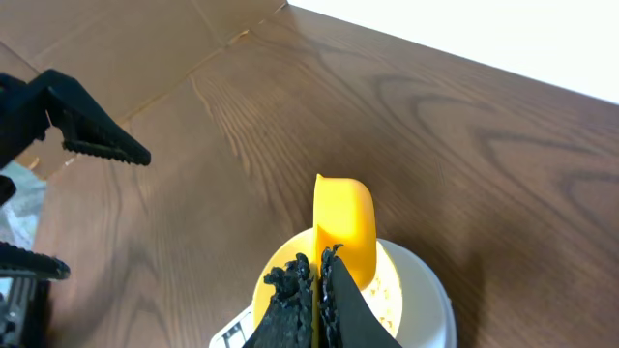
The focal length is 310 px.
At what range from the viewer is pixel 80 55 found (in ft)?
2.39

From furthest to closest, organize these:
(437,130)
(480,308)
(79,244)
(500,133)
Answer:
(79,244)
(437,130)
(500,133)
(480,308)

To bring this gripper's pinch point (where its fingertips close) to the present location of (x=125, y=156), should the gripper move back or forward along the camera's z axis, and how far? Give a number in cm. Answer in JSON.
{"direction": "forward", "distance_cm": 15.3}

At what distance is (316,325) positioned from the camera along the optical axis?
0.208ft

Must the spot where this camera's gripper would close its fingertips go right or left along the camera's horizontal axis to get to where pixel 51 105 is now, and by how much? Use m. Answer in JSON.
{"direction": "left", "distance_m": 0.186}

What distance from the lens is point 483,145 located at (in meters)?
0.35

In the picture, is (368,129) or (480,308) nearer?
(480,308)

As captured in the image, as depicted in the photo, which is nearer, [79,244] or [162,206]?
[162,206]

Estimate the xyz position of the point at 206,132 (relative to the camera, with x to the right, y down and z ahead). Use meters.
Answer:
(-0.199, -0.079, 0.623)

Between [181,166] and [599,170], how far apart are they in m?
0.58

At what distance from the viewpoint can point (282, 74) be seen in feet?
2.10

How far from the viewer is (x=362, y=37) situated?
0.60m

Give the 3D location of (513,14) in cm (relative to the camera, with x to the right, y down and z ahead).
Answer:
(23.3, -17.8, 35.0)

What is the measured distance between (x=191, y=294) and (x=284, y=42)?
1.914 feet

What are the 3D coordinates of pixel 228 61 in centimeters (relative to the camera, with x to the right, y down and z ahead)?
(-20.0, -28.6, 80.5)

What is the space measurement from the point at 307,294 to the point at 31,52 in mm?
915

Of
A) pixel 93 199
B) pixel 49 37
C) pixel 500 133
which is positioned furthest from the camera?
pixel 49 37

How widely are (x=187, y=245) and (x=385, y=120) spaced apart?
13.09 inches

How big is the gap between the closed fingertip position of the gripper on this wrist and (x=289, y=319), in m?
0.03

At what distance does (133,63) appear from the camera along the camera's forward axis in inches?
30.95

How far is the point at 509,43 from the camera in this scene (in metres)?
0.38

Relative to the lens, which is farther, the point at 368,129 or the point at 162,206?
the point at 162,206

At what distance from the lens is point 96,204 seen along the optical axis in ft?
2.07

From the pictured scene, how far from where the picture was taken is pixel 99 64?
29.67 inches

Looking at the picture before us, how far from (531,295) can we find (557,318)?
0.068 feet

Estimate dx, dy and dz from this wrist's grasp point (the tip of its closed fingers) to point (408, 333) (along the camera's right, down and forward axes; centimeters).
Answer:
(7.6, 8.5, 13.8)

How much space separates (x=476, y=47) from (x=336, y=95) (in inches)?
8.31
